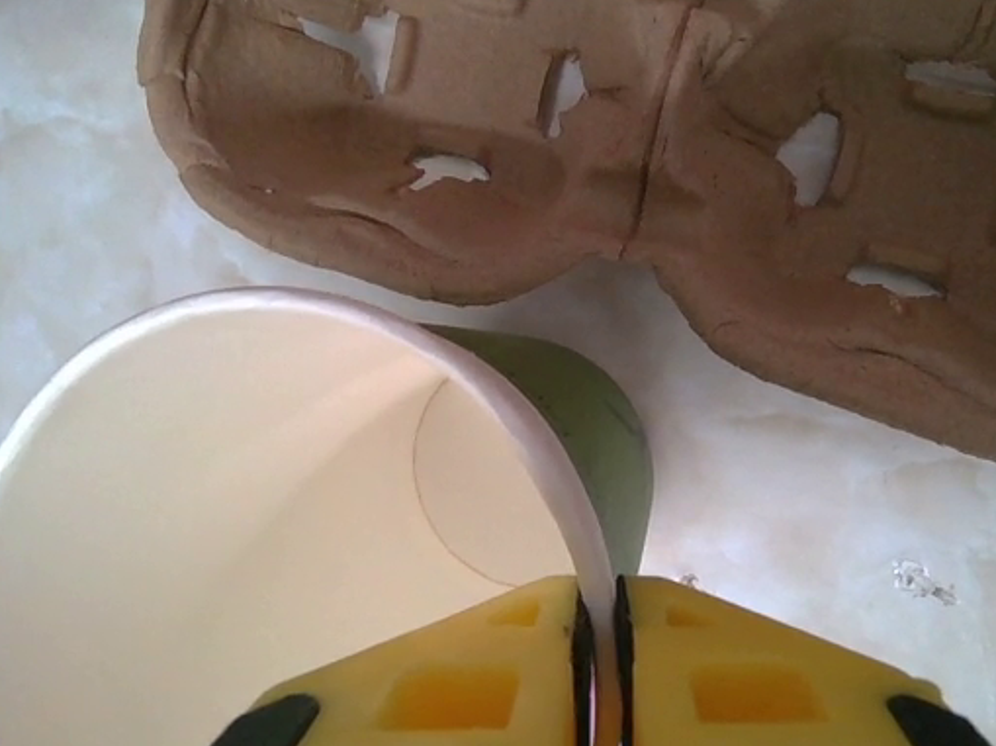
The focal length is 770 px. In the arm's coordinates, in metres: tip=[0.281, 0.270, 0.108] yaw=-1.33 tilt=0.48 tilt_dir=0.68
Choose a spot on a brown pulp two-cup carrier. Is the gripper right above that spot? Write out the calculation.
Brown pulp two-cup carrier: at (699, 139)
Where the gripper would land: (688, 459)
Gap right in the image ≈ 0.005 m
Gap up in the image ≈ 0.071 m
Image right, in the arm's axes = (cos(yaw), sin(yaw)) = (cos(-1.33), sin(-1.33)) = (0.238, -0.971)
Image up, in the arm's axes = (-sin(yaw), cos(yaw)) = (0.971, 0.238)
Move = gap right · image right + gap up · image up = 0.005 · (0.238, -0.971) + 0.071 · (0.971, 0.238) = (0.070, 0.012) m
New position = tip + move = (0.281, 0.270) + (0.070, 0.012) = (0.351, 0.282) m
Distance to move = √(0.070² + 0.012²) = 0.071 m
Lined up (within 0.02 m)? 0.071 ≥ 0.02, so no
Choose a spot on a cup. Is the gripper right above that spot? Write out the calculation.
Cup: at (229, 531)
Where the gripper would land: (688, 459)
Gap right in the image ≈ -0.073 m
Gap up in the image ≈ -0.002 m
Image right, in the arm's axes = (cos(yaw), sin(yaw)) = (cos(-1.33), sin(-1.33)) = (0.238, -0.971)
Image up, in the arm's axes = (-sin(yaw), cos(yaw)) = (0.971, 0.238)
Move = gap right · image right + gap up · image up = -0.073 · (0.238, -0.971) + (-0.002) · (0.971, 0.238) = (-0.019, 0.070) m
New position = tip + move = (0.281, 0.270) + (-0.019, 0.070) = (0.262, 0.340) m
Distance to move = √((-0.019)² + 0.070²) = 0.073 m
Lined up (within 0.02 m)? 0.073 ≥ 0.02, so no
